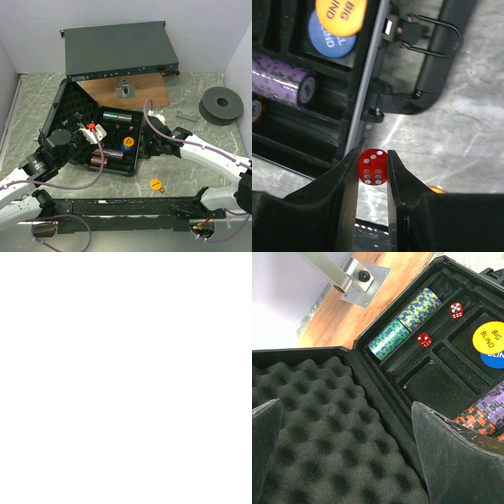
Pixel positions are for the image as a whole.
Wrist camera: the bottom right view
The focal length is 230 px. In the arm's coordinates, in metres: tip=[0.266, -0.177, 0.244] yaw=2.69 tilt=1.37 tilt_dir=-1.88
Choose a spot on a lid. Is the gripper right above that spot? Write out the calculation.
Lid: pixel (307, 462)
Going straight down, the gripper lands at: (441, 447)
Gap right in the picture: about -0.111 m
Gap up in the picture: about -0.025 m
Picture right, in the arm's axes = (cos(yaw), sin(yaw)) = (cos(2.69), sin(2.69)) = (-0.900, 0.436)
Picture up, in the arm's axes = (-sin(yaw), cos(yaw)) = (-0.436, -0.900)
Move = gap right * picture right + gap up * picture up = -0.111 * (-0.900, 0.436) + (-0.025) * (-0.436, -0.900) = (0.111, -0.026) m
Goal = tip + move = (0.266, -0.177) + (0.111, -0.026) = (0.377, -0.203) m
Length of the move = sqrt(0.111^2 + (-0.026)^2) = 0.114 m
Lined up (within 0.02 m)? 0.114 >= 0.02, so no
